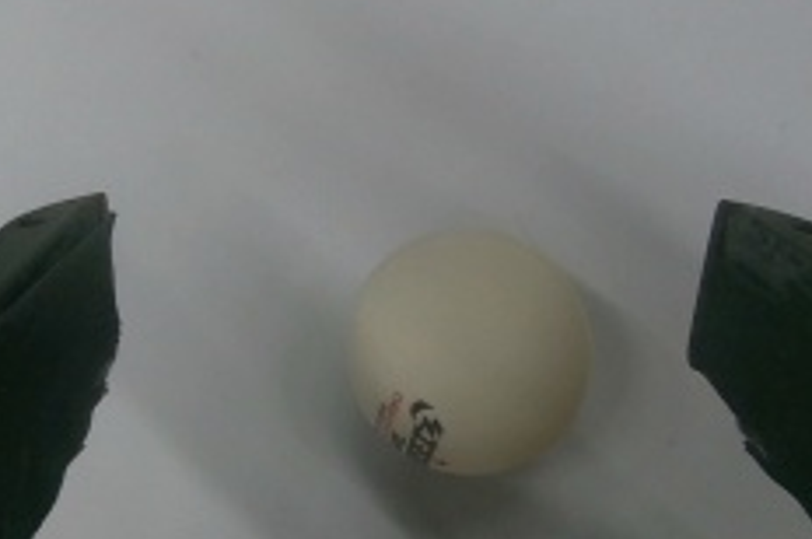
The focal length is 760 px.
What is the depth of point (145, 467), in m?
0.146
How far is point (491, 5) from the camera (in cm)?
18.6
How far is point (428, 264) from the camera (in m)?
0.121
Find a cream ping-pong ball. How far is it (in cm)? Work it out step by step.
Position in the image: (470, 351)
Edge pixels: (470, 232), (470, 474)
Apparent size = 474 − 232 = 242 px
Actual size ≈ 3.7 cm
Depth = focal length × actual size / apparent size = 760 × 3.7 / 242 = 11.6 cm
